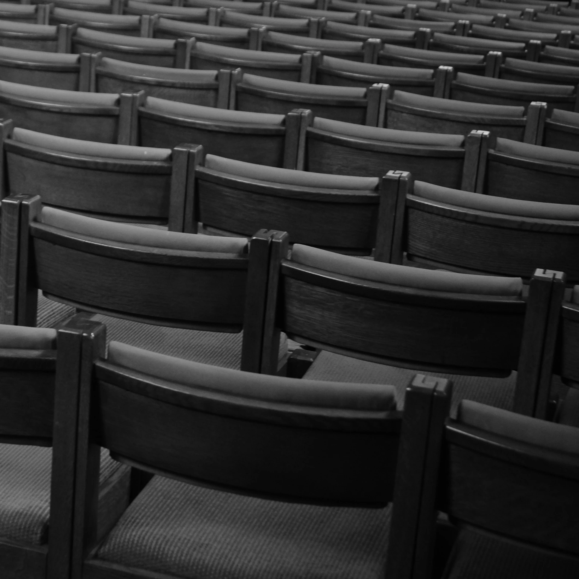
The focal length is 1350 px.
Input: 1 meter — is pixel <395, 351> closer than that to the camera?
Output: no
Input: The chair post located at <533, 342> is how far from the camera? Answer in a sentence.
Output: In this image, the depth of the chair post located at <533, 342> is roughly 2.40 meters.
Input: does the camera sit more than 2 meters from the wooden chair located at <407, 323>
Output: yes
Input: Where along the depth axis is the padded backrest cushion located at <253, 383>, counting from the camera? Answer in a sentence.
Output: The padded backrest cushion located at <253, 383> appears at a camera distance of 1.99 meters.
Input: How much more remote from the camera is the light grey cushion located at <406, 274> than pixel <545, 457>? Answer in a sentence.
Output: The front-to-back separation from pixel <545, 457> back to the light grey cushion located at <406, 274> is 0.55 meters.
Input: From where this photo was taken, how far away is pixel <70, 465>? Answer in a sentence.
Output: The distance between the lens and pixel <70, 465> is 2.08 meters.
